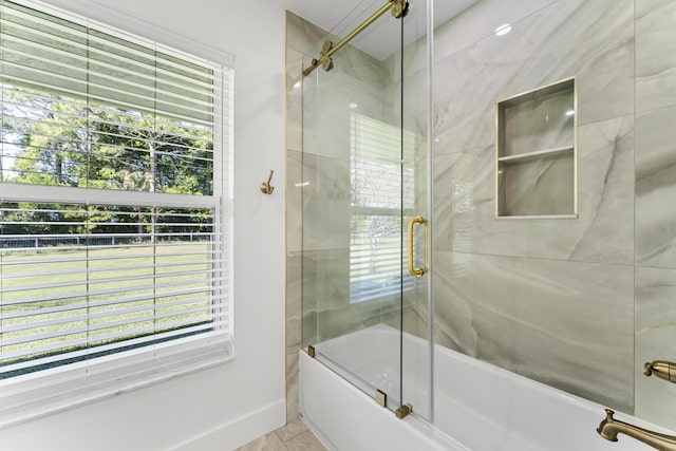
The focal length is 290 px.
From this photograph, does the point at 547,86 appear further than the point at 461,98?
No

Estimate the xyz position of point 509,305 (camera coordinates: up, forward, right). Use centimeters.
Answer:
(-46, 166, 99)

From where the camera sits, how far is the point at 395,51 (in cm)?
127

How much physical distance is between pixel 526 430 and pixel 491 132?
1601 millimetres

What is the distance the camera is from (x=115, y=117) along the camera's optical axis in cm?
133

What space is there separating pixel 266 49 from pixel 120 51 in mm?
751

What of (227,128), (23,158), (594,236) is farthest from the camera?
(227,128)

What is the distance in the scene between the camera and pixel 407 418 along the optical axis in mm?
1195

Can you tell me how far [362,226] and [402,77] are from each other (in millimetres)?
728

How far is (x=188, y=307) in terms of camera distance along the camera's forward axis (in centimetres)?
152

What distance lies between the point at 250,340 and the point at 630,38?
235 centimetres

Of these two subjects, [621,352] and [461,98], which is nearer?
[621,352]

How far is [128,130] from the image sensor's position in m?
1.35

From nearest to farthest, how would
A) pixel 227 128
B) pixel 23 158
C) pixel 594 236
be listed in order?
pixel 23 158 → pixel 594 236 → pixel 227 128

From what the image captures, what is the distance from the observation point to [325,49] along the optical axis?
1.74 metres

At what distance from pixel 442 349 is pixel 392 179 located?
1224 mm

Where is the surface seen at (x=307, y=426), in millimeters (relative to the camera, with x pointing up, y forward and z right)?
(-1232, 1775, -185)

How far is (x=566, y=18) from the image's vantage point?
143 centimetres

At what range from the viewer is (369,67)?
1460 mm

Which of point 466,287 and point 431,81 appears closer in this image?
point 431,81

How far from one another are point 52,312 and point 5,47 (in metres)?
1.05

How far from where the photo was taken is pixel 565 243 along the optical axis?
4.77 feet

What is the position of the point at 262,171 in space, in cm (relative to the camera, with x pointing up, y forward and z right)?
(32, 174, -45)
